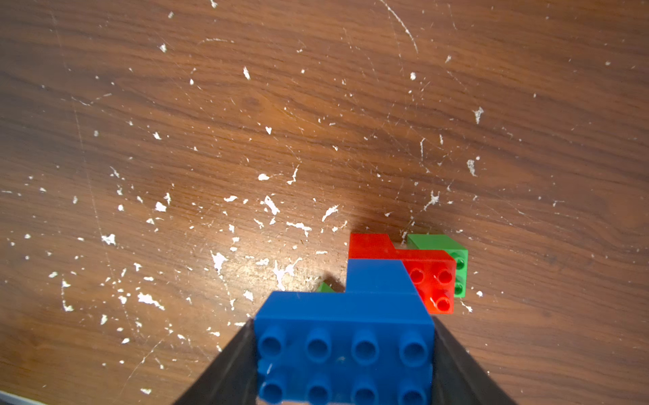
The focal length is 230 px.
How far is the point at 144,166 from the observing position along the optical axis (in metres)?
0.197

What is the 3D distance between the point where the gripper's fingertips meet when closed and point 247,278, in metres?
0.135

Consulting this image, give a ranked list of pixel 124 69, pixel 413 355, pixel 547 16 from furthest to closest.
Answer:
pixel 124 69, pixel 547 16, pixel 413 355

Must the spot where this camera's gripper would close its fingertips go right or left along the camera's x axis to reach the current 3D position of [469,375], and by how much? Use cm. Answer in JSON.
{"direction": "right", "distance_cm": 3.7}

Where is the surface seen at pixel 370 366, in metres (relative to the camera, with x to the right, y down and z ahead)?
(0.012, 0.051, 0.077)

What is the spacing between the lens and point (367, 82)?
176 millimetres

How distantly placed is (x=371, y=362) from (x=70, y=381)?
344 millimetres

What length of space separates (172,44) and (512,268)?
32.4 cm

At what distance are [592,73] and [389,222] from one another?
0.577 ft

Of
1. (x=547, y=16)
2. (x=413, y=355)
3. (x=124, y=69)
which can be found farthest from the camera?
(x=124, y=69)

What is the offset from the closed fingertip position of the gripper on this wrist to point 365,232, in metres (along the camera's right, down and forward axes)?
(0.024, -0.029, 0.096)

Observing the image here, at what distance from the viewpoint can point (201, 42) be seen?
18.1cm

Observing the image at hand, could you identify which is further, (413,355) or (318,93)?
(318,93)

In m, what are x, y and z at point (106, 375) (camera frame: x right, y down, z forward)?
(-0.230, 0.159, 0.227)

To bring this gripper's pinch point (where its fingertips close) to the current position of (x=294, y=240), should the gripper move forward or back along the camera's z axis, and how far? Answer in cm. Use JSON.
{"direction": "forward", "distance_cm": 10.1}

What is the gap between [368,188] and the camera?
187mm

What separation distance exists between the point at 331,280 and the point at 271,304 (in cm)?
11.7

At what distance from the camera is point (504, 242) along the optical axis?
18.4 cm

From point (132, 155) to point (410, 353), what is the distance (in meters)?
0.250

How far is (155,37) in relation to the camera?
18.3cm

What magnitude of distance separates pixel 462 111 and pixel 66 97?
1.073 feet

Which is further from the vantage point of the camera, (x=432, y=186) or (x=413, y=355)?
(x=432, y=186)

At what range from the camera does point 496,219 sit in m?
0.182

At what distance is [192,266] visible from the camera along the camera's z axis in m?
0.206

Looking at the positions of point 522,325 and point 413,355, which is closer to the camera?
point 413,355

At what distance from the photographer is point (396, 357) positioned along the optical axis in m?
0.077

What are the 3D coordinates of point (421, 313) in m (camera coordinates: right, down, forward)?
(0.031, 0.036, 0.082)
